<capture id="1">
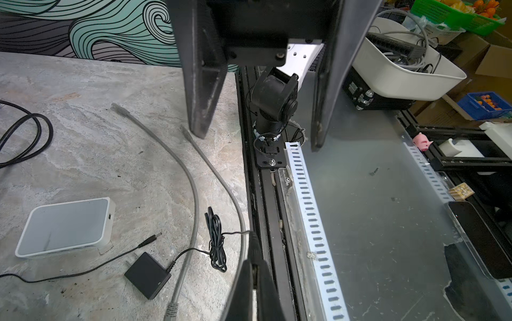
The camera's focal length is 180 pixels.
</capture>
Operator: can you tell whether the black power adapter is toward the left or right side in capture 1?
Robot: left
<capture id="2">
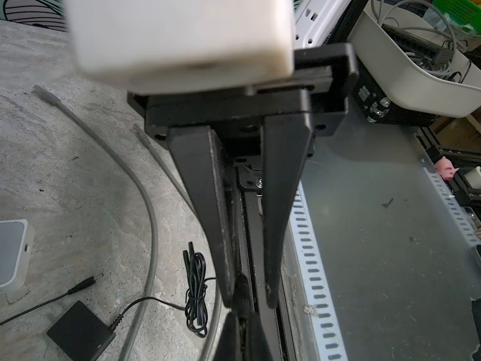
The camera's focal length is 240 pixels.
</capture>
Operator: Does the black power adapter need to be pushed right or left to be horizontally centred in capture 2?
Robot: right
